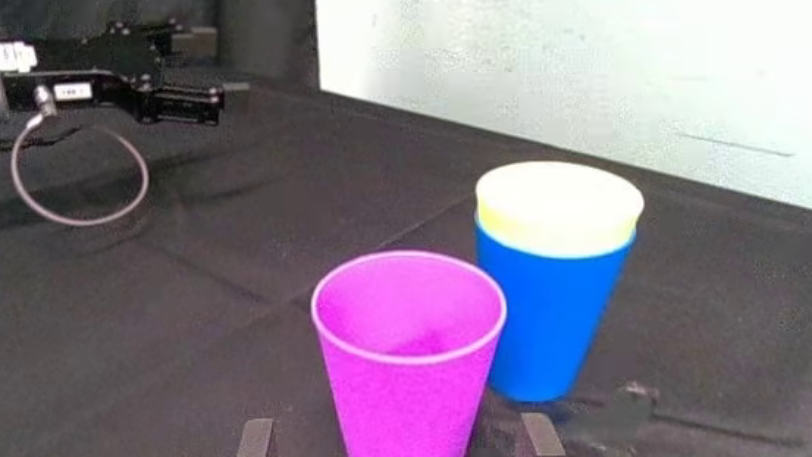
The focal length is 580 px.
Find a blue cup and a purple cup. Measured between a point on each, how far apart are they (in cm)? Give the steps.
Blue cup: at (557, 296), depth ≈ 22.1 cm
Purple cup: at (407, 321), depth ≈ 22.9 cm
Offset across the image ≈ 5.7 cm
Depth offset = 22.9 - 22.1 = 0.8 cm
Total distance = √(offset across the image² + depth offset²) = √(5.7² + 0.8²) = 5.8 cm
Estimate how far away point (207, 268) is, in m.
0.37
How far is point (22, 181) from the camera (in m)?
0.50
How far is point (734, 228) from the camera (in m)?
0.40
